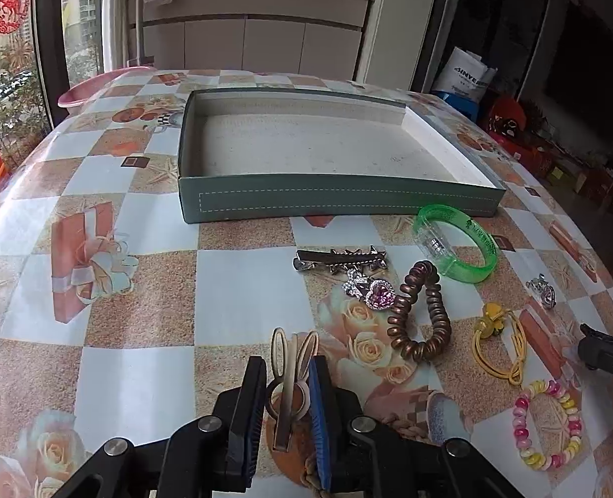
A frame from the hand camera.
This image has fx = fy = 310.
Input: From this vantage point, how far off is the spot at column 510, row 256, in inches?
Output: I'd say 9.5 in.
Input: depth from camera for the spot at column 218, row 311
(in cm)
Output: The depth is 15.6 cm.
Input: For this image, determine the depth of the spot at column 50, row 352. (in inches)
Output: Around 4.5 in.
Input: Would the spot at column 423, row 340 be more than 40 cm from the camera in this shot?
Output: no
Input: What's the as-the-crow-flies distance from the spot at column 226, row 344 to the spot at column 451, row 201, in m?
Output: I'd say 0.215 m.
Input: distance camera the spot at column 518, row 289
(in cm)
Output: I'd say 21.2 cm.
